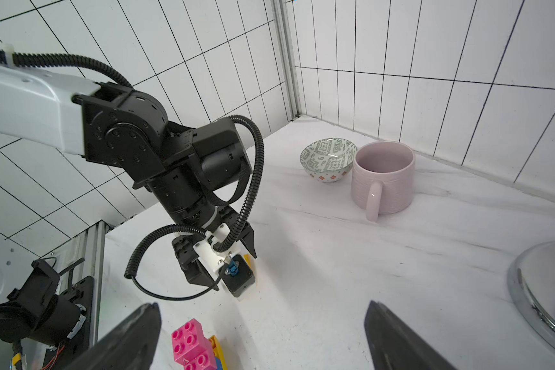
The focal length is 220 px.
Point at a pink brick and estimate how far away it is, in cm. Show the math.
Pixel: (191, 343)
Edge pixels: (173, 346), (204, 337)
Span in the image = √((204 - 173)² + (346 - 337)²) = 32 px
Actual span ≈ 3.6 cm
Distance = focal length × actual span / span in the image = 220 × 3.6 / 32 = 24.8 cm
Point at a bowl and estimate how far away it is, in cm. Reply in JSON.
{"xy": [326, 158], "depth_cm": 51.2}
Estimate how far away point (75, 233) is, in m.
0.628
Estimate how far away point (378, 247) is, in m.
0.347
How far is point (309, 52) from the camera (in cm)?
62.6
